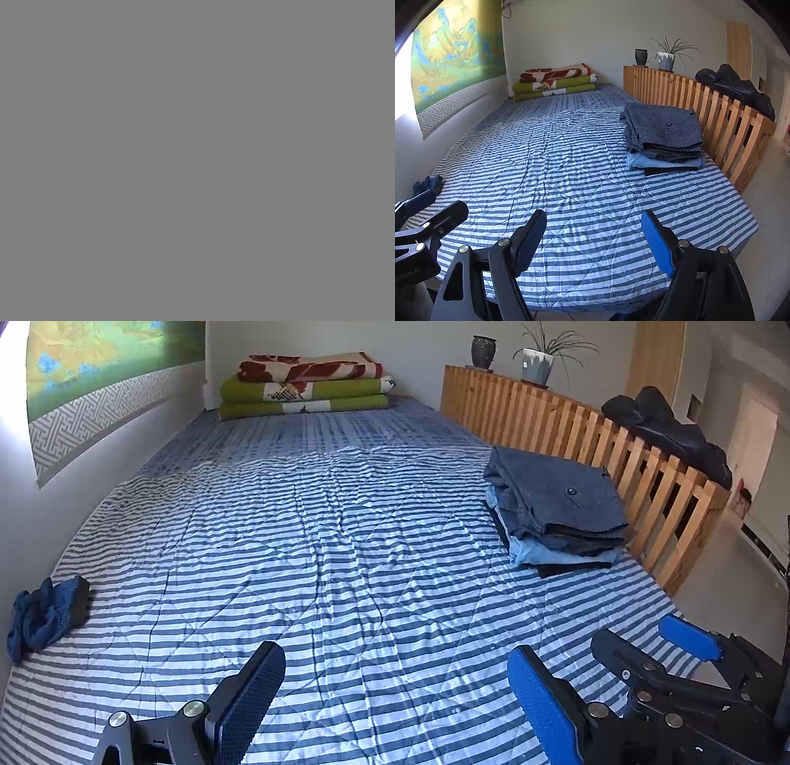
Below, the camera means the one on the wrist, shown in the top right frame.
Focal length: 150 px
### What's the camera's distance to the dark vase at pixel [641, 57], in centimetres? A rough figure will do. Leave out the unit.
101

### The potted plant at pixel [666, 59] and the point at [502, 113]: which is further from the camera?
point at [502, 113]

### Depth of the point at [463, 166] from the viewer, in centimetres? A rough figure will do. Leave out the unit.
51

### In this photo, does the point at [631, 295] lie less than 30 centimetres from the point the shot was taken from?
yes

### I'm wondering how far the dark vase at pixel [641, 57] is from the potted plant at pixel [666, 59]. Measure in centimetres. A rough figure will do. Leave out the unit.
39

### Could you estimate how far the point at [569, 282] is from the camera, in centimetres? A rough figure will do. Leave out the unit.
22

